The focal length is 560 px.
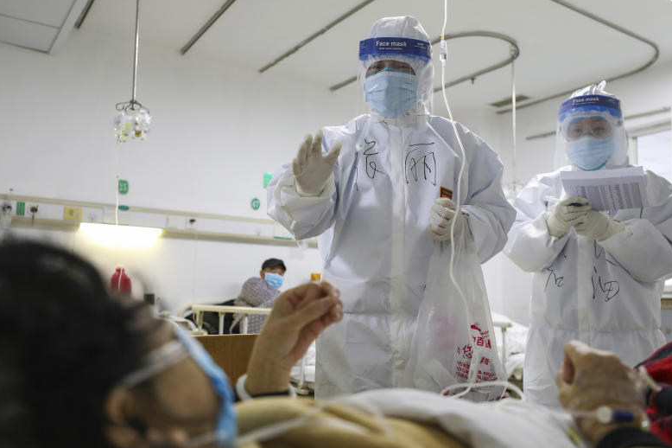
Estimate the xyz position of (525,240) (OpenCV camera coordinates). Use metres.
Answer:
(0.74, 0.07, 2.17)

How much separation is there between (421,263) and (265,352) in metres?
0.73

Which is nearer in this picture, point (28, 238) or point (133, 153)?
point (28, 238)

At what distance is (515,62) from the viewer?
16.1ft

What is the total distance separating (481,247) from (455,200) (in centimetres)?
18

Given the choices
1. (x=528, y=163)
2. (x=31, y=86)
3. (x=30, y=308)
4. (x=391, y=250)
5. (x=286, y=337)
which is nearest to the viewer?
(x=30, y=308)

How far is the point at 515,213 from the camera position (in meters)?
1.83

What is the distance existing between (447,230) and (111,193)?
3.53 m

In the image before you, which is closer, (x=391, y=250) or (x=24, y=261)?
(x=24, y=261)

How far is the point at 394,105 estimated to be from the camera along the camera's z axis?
6.13 feet

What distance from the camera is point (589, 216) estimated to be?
1.98 meters

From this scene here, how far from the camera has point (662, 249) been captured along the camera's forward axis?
195 centimetres

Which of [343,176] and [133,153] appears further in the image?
[133,153]

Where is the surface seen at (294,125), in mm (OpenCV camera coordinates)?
(-405, -949, 5464)

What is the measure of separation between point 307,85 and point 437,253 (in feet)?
13.6

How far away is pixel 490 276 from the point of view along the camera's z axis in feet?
20.8

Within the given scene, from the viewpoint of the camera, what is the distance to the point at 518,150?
618 centimetres

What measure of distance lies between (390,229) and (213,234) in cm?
342

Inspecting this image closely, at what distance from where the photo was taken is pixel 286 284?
207 inches

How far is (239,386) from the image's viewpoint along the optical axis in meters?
1.15

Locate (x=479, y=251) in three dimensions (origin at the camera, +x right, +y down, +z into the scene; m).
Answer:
(0.45, 0.09, 1.74)

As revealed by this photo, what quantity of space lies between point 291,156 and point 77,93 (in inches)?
75.8

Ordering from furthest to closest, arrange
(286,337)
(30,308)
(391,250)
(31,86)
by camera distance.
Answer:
(31,86) > (391,250) > (286,337) > (30,308)
